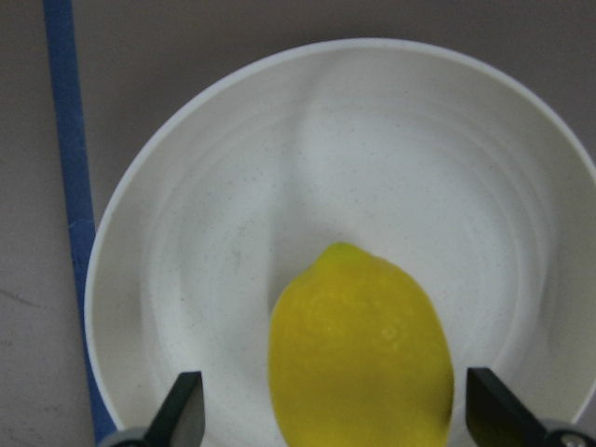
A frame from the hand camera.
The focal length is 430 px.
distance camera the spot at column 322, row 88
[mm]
It's about 153 millimetres away.
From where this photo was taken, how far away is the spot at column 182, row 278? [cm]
I'd estimate 17 centimetres.
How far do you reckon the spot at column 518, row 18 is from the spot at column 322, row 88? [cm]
Just about 8 centimetres.
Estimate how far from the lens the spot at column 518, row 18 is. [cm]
Depth: 16 centimetres.
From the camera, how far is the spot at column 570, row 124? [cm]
Approximately 17 centimetres.
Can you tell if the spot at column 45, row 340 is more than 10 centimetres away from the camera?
yes
